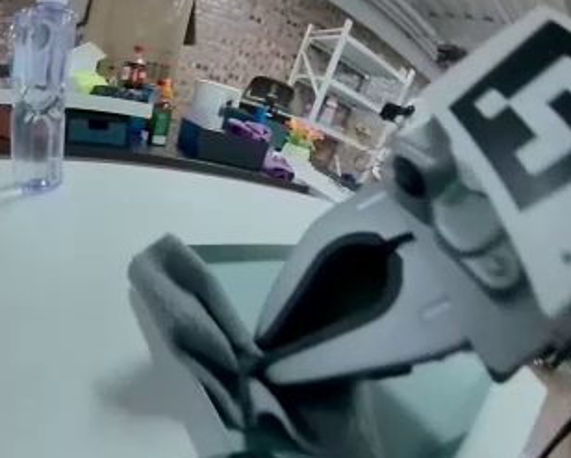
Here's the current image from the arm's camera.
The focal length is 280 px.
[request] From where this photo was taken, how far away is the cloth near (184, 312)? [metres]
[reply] 0.128 metres
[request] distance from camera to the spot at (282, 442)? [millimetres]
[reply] 111 millimetres
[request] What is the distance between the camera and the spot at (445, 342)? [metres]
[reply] 0.093 metres
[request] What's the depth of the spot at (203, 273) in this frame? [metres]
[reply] 0.144 metres
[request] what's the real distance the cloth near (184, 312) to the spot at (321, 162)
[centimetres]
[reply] 344.4 centimetres
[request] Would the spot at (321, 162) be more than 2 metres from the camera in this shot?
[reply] yes
